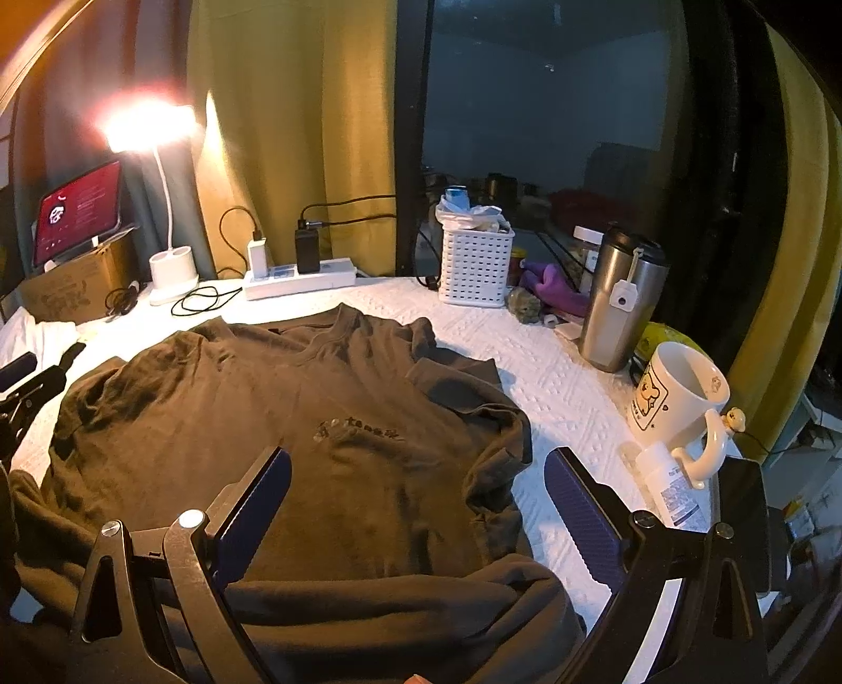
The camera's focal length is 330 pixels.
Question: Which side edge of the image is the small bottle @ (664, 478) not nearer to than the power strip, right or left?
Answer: left

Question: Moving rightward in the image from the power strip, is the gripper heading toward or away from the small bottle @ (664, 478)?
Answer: toward

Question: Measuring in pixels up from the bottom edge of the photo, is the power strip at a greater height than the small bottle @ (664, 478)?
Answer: yes

